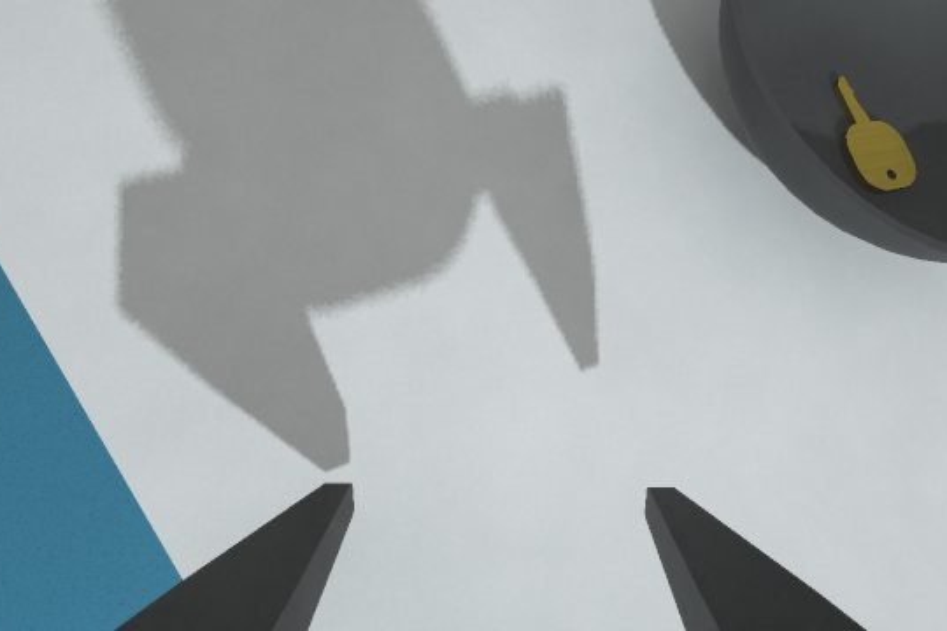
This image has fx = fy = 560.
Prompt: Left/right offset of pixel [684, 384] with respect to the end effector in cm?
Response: right by 5.1 centimetres

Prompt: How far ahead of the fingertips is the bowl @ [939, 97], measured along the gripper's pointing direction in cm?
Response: approx. 11.7 centimetres

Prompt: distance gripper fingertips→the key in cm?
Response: approx. 17.6 centimetres

